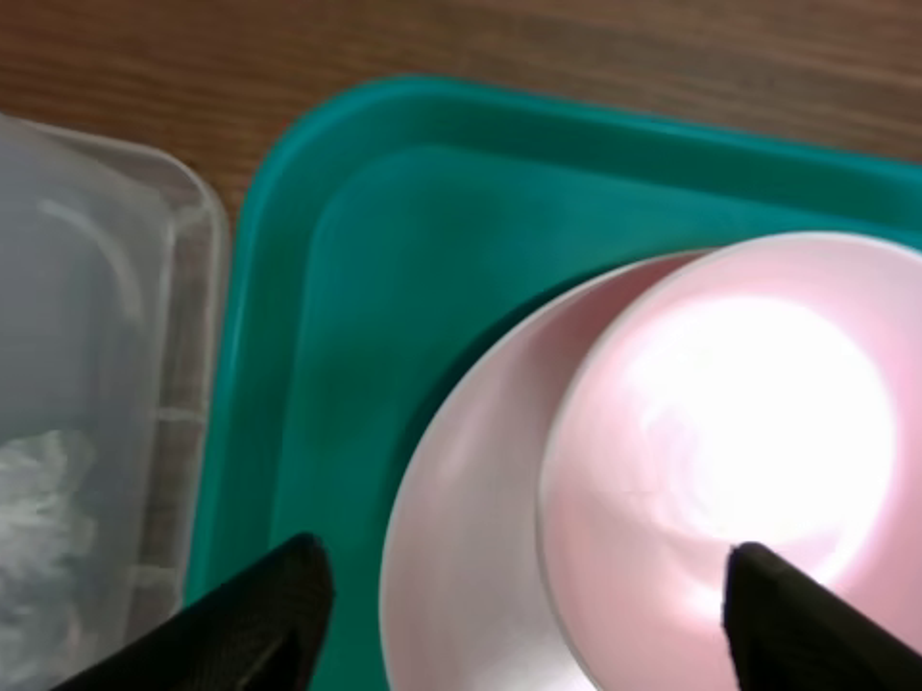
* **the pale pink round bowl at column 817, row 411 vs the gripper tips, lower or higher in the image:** higher
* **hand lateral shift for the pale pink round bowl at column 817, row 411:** 8.5 cm to the right
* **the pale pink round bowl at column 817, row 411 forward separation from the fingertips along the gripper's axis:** 8.5 cm
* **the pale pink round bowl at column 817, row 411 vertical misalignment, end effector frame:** 2.5 cm down
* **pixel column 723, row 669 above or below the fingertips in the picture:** below
